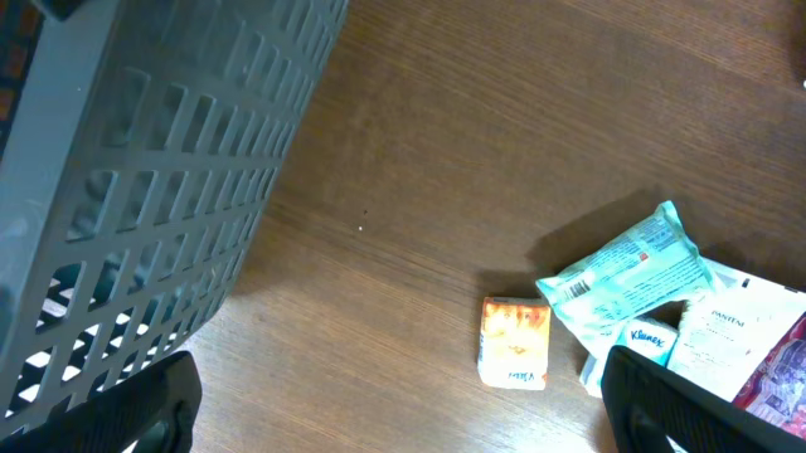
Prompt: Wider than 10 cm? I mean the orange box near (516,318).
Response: No.

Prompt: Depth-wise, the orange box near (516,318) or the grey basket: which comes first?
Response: In this photo, of the orange box near (516,318) and the grey basket, the one closer to the camera is the grey basket.

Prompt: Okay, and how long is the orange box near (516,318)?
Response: Physically, the orange box near (516,318) is about 7.8 cm in length.

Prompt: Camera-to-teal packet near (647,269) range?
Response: The distance from the camera to the teal packet near (647,269) is 31.6 cm.

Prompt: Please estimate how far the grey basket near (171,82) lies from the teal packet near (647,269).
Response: The teal packet near (647,269) lies at a distance from the grey basket near (171,82) of about 33.4 cm.

